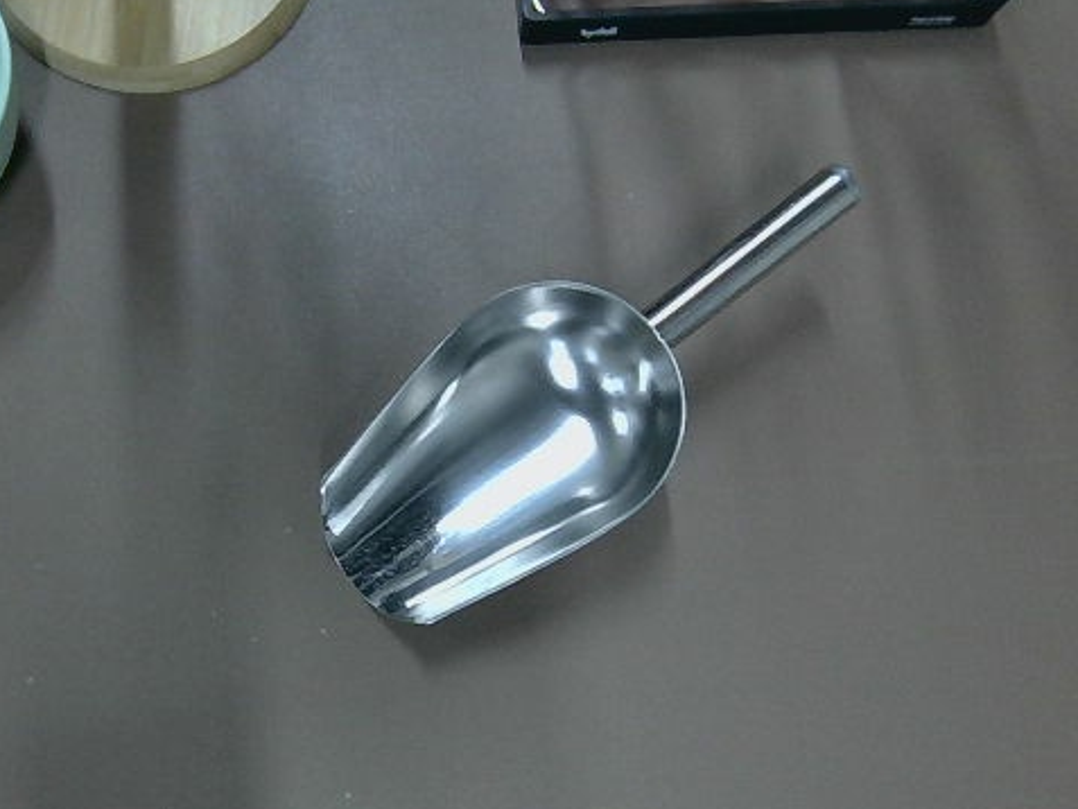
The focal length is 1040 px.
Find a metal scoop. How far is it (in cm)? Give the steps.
Pixel: (536, 428)
Opposite edges: (537, 283), (665, 475)
Size in pixels = sqrt((665 - 537)**2 + (475 - 283)**2) = 231 px
Physical size ~ 8.7 cm
Depth = focal length * physical size / size in pixels = 1040 * 8.7 / 231 = 39.2 cm
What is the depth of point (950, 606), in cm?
41.9
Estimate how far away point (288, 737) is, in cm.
40.5
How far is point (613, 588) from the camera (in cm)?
41.8
